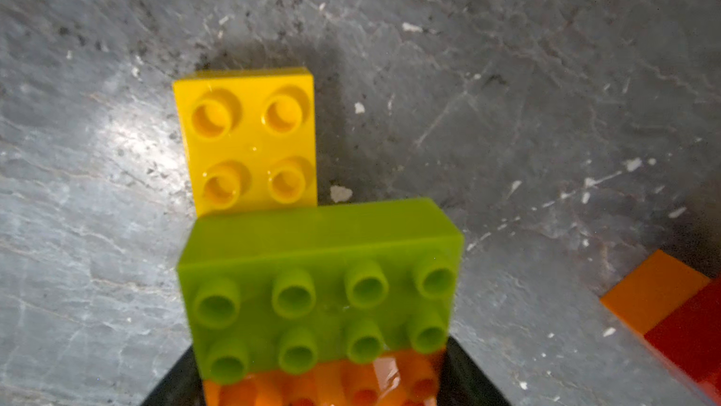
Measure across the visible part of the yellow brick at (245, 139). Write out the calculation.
Real span ~ 2.9 cm
Edge pixels: (184, 145), (314, 133)
Apparent span = sqrt((314 - 184)**2 + (145 - 133)**2) = 131 px
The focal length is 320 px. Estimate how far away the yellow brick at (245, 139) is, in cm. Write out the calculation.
Depth = focal length * real span / apparent span = 320 * 2.9 / 131 = 7.1 cm
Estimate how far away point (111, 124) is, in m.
0.083
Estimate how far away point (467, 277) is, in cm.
12.1
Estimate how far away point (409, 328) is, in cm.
7.8
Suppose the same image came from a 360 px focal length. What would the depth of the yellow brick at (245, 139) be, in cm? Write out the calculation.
Depth = focal length * real span / apparent span = 360 * 2.9 / 131 = 8.0 cm
